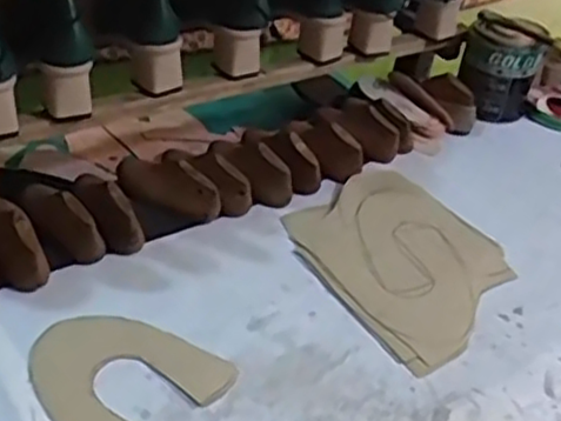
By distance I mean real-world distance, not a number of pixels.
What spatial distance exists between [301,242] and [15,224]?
1.013 ft

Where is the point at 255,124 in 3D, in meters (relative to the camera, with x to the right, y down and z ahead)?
(-0.042, -0.148, 1.343)

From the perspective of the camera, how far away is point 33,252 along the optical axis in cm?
77.4

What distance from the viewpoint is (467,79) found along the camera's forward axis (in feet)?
3.733

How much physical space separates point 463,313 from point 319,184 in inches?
9.66

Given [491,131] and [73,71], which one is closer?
[73,71]

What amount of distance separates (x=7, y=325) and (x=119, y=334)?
0.104m

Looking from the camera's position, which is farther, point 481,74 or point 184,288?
point 481,74

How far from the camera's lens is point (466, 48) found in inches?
45.94

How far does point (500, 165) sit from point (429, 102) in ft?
0.437

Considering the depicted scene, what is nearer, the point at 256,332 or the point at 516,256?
the point at 256,332

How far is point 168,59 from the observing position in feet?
2.974

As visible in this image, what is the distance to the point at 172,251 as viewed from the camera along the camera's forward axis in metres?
0.850

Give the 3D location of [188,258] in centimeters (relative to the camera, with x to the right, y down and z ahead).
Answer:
(-9.9, 5.1, 84.8)

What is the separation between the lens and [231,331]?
77.2 centimetres

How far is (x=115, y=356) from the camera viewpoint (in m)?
0.730

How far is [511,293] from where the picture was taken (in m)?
0.860

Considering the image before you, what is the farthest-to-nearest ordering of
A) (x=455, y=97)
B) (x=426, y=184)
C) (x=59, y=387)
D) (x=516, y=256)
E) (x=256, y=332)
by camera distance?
(x=455, y=97) > (x=426, y=184) > (x=516, y=256) > (x=256, y=332) > (x=59, y=387)

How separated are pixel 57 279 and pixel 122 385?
0.155m

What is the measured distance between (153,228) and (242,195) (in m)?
0.113

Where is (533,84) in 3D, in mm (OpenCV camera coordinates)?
(385, -192, 1199)

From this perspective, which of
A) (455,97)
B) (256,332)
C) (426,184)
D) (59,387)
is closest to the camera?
(59,387)

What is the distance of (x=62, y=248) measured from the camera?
2.683ft
